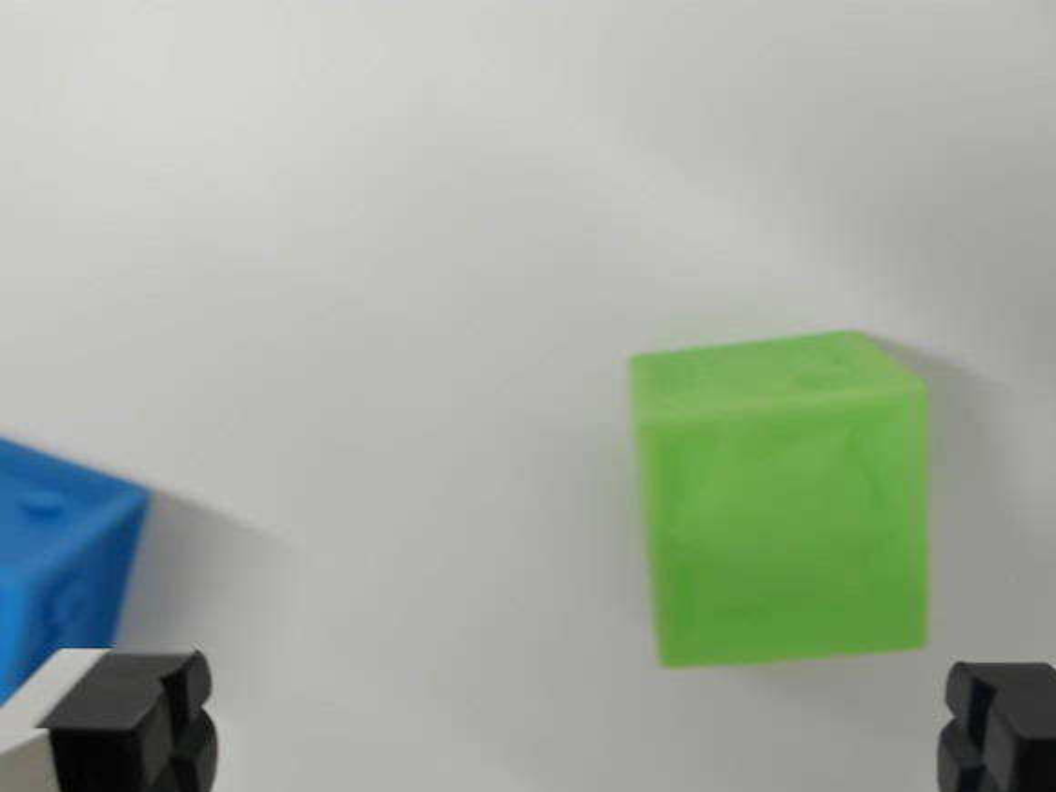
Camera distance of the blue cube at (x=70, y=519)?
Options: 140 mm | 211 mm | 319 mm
211 mm
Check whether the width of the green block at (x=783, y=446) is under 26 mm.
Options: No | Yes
No
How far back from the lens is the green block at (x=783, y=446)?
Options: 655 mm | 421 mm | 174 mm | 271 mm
174 mm
